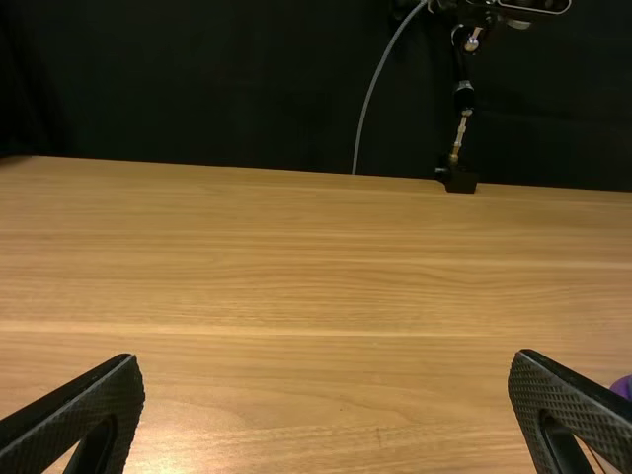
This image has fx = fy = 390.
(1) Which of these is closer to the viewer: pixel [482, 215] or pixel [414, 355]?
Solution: Pixel [414, 355]
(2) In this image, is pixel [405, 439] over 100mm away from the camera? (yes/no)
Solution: Yes
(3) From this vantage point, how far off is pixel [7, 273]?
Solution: Roughly 338mm
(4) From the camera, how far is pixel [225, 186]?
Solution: Roughly 538mm
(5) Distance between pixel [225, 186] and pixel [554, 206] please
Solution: Roughly 490mm
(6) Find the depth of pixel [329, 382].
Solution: Roughly 269mm
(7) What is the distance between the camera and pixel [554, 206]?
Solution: Roughly 582mm
